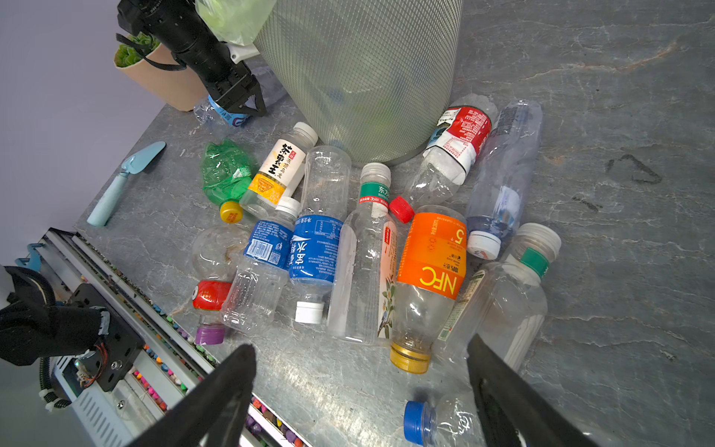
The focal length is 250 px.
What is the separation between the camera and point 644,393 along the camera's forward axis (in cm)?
22.0

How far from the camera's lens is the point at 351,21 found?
19.1 cm

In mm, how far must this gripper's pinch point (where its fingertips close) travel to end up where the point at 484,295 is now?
178

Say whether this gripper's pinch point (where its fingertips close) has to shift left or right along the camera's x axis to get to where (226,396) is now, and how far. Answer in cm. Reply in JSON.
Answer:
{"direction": "left", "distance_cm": 4.1}

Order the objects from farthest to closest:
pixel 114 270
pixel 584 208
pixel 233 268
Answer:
pixel 114 270 > pixel 233 268 > pixel 584 208

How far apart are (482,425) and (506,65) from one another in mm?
448

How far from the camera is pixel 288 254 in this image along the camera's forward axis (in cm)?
31.8

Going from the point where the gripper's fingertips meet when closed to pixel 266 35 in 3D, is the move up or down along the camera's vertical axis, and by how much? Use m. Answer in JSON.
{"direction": "up", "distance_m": 0.191}

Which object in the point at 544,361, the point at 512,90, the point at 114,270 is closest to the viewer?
the point at 544,361

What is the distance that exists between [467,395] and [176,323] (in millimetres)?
421

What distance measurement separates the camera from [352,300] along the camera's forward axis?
25.4 cm

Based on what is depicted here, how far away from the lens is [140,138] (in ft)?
1.921

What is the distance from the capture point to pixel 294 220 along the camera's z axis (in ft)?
1.143

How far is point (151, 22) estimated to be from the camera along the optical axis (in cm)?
28.5

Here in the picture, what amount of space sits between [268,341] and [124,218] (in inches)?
16.21

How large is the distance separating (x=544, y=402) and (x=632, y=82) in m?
0.447

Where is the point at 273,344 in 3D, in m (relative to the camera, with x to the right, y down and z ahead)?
(-0.112, 0.156, 0.322)

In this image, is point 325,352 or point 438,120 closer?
point 325,352

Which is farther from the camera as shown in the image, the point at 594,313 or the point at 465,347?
the point at 594,313

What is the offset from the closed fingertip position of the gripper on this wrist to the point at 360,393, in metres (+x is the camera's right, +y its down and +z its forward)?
(0.000, 0.135, 0.183)

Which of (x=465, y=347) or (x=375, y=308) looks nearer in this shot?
(x=465, y=347)

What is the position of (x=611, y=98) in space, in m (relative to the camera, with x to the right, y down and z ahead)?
(0.322, -0.141, 0.322)

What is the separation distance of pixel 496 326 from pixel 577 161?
0.226m

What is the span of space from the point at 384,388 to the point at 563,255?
237 mm

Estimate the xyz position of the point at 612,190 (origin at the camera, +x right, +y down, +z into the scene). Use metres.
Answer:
(0.285, -0.026, 0.284)

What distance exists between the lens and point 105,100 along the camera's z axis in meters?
0.533

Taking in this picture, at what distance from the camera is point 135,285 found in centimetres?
42.6
